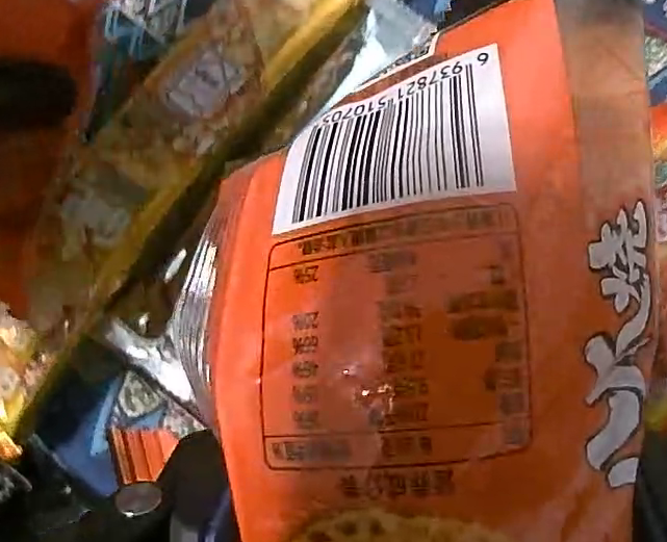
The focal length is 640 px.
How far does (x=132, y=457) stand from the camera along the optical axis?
0.588 feet

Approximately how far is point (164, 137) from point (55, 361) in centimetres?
8.1

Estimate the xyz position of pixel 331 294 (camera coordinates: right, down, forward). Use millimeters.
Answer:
(0, 3, 83)

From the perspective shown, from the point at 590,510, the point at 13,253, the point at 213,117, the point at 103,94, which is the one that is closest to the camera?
the point at 590,510

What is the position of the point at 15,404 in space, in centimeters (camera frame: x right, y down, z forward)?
(-10.7, 4.5, 19.3)

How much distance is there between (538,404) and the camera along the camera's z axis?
0.238ft

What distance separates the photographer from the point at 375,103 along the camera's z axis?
0.308ft

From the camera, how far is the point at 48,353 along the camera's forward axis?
193mm

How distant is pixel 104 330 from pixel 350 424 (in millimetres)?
145

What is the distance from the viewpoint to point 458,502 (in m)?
0.074

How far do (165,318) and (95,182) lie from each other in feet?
0.166

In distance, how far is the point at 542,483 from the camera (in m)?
0.072

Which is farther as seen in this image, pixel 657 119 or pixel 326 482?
pixel 657 119

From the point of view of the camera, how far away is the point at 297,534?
7.9 centimetres

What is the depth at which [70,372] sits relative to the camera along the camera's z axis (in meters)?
0.221

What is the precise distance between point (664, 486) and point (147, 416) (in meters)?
0.178

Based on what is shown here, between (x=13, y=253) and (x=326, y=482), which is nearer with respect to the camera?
(x=326, y=482)

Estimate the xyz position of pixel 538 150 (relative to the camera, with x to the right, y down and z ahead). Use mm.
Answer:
(26, -15, 78)

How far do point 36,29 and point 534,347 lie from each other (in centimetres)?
15.1

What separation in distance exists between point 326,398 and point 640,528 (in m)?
0.045

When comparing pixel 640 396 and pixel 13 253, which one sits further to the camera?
pixel 13 253

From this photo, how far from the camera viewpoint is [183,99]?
20.3 centimetres

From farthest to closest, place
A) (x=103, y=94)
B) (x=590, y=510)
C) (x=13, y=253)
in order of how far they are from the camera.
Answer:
(x=103, y=94) → (x=13, y=253) → (x=590, y=510)
